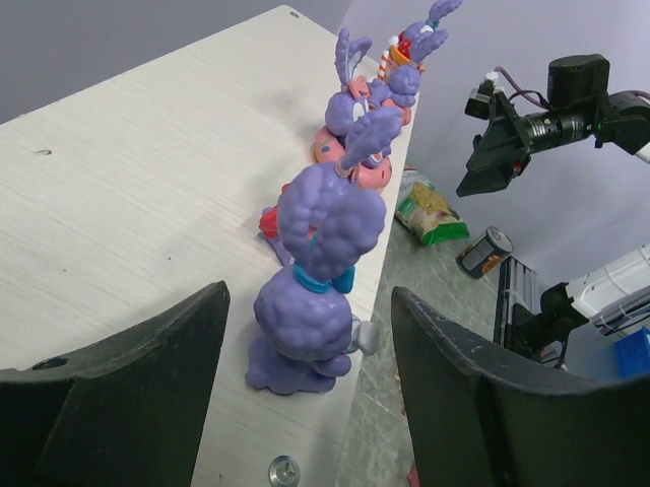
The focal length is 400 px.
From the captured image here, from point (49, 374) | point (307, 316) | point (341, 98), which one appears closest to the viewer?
point (49, 374)

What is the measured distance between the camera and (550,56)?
2.707ft

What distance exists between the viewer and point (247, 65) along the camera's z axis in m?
0.330

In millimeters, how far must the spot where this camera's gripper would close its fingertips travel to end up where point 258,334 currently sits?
37

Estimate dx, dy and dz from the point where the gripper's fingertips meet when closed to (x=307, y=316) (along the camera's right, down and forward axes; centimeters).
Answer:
(0.1, 0.4, -2.5)

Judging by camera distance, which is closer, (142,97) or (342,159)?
(342,159)

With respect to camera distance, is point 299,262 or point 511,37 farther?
point 511,37

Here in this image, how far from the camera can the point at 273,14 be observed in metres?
0.440

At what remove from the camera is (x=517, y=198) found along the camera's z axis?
3.290ft

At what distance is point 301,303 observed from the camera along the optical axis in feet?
0.408

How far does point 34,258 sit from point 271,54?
291mm

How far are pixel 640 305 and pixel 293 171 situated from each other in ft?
3.612

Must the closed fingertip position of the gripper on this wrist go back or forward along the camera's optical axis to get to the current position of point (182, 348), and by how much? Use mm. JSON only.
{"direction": "back", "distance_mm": 45}

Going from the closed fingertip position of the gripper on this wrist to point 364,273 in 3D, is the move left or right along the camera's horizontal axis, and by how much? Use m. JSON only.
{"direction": "right", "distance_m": 0.029}

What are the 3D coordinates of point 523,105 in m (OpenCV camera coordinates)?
(0.452, -0.319, 0.890)

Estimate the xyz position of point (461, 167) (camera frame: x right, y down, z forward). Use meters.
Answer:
(0.355, -0.201, 1.019)

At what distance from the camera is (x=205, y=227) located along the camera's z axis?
0.645 ft

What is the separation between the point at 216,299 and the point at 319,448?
0.070 metres

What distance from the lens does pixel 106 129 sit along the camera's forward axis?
0.209 meters

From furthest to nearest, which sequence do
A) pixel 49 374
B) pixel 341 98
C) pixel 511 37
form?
pixel 511 37 → pixel 341 98 → pixel 49 374

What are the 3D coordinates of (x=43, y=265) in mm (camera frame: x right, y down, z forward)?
(-106, 7, 148)

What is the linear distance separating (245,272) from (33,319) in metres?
0.084

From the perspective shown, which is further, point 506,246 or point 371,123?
point 506,246

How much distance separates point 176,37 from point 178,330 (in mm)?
904

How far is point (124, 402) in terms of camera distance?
0.075 meters

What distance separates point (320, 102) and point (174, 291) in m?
0.240

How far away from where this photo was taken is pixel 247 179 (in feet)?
0.773
